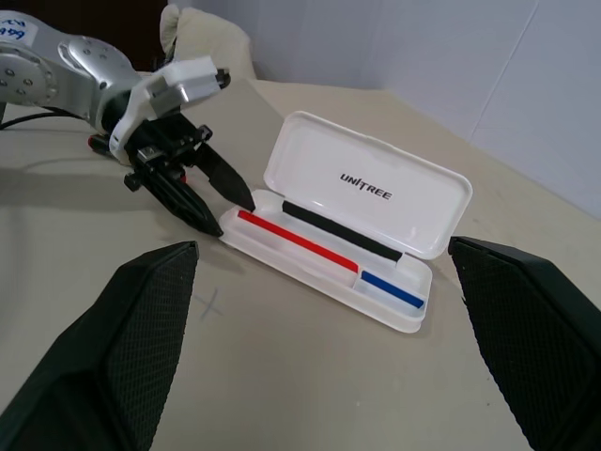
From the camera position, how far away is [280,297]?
0.958 feet

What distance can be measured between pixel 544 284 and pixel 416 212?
10.30 inches

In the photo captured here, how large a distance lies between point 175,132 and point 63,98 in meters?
0.094

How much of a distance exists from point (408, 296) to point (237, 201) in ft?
0.552

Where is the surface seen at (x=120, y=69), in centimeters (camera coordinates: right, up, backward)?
(-14.2, 12.5, -30.0)

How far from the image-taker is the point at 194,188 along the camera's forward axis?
387 mm

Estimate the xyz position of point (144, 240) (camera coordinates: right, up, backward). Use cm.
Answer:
(-12.4, -1.4, -30.5)

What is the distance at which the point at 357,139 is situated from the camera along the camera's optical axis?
1.051ft

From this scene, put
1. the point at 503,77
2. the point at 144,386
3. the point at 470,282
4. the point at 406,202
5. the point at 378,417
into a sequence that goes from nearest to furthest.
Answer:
the point at 144,386 < the point at 470,282 < the point at 378,417 < the point at 406,202 < the point at 503,77

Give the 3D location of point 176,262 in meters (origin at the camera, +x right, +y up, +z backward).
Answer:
(-0.028, -0.009, -0.087)

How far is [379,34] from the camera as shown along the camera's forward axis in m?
0.832

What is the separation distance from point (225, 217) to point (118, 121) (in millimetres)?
115

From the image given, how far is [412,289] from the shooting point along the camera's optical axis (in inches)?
12.62

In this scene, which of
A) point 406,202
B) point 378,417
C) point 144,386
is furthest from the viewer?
point 406,202

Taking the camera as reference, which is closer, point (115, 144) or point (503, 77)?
point (115, 144)

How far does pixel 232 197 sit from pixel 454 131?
1.947 feet

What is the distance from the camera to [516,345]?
0.073 meters

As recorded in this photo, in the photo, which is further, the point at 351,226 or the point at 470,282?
the point at 351,226

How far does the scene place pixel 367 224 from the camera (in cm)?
34.5

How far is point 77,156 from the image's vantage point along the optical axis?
0.381m

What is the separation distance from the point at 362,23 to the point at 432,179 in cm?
69.5

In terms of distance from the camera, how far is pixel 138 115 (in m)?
0.270

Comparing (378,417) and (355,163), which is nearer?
(378,417)
